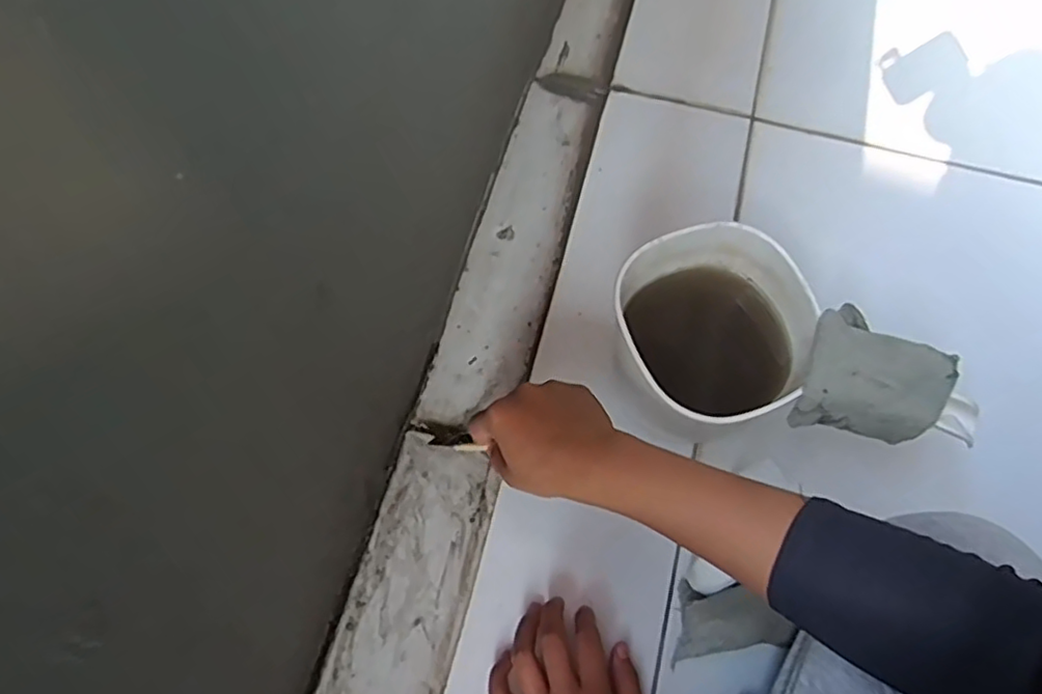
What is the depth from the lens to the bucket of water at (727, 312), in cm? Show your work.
Edges: (711, 222), (710, 436)
Actual size across the line of sight ≈ 16.8 cm
Size in the image = √((711 − 710)² + (436 − 222)²) = 214 px
Focal length ≈ 670 px
Depth = focal length × actual size ÷ size in the image = 670 × 16.8 ÷ 214 = 52.6 cm
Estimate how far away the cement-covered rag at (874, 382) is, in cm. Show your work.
Edges: (809, 359), (951, 401)
Actual size across the line of sight ≈ 10.5 cm
Size in the image = √((951 − 809)² + (401 − 359)²) = 148 px
Depth = focal length × actual size ÷ size in the image = 670 × 10.5 ÷ 148 = 47.5 cm
